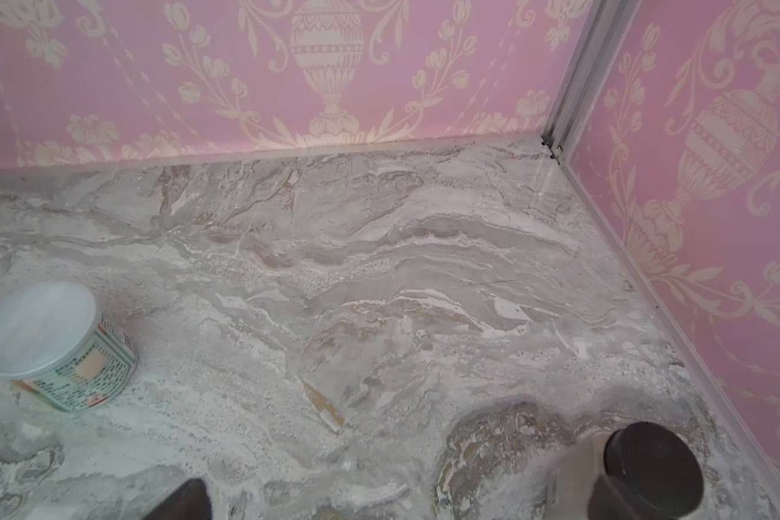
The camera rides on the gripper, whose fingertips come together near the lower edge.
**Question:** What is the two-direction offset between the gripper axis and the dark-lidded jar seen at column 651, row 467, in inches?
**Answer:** right 5.0; down 3.1

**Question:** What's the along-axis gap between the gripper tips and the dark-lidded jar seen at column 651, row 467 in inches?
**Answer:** 2.9

